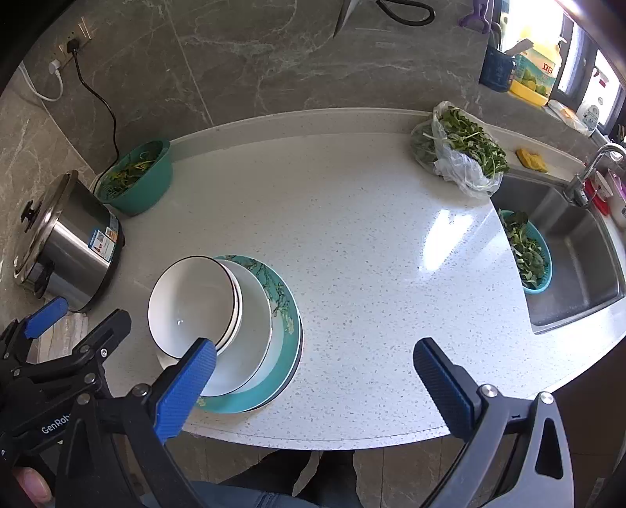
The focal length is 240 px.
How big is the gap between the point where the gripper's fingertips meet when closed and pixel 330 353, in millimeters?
162

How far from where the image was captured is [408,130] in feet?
1.417

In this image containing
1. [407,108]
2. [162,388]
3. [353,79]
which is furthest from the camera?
[407,108]

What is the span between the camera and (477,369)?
0.245 meters

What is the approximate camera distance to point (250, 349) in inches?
8.85

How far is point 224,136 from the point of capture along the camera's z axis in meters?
0.442

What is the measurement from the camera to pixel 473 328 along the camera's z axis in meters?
0.269

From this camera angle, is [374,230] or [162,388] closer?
[162,388]

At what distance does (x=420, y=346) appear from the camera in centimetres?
10.1

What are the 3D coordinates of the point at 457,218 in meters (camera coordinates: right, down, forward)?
(0.244, -0.086, 0.342)

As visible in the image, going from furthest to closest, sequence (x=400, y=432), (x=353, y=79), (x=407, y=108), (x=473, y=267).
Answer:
(x=407, y=108) > (x=353, y=79) > (x=473, y=267) > (x=400, y=432)

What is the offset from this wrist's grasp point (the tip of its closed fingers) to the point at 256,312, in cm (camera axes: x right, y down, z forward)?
(-5.8, 0.8, 11.0)

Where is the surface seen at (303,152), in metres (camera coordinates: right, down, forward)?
(-0.017, -0.232, 0.435)

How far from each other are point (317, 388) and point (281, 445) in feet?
0.296

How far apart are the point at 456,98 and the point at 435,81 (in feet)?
0.230

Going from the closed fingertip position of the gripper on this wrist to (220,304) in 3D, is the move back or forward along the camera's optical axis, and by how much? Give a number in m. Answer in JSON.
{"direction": "forward", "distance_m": 0.109}

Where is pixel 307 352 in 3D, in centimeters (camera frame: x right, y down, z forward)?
(-0.6, 10.1, 28.0)

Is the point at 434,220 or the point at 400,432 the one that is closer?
the point at 400,432

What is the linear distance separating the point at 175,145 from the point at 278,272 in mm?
415

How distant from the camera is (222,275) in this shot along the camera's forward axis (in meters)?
0.236

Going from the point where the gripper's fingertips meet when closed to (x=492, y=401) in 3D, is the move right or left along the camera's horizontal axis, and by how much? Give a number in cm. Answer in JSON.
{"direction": "right", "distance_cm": 6.1}

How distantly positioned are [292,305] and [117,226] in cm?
40.9

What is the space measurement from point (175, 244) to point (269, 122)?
1.012 feet

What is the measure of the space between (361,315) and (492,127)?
556mm

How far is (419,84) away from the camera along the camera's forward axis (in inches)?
13.47

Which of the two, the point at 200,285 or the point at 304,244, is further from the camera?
the point at 304,244

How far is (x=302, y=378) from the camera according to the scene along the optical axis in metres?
0.266
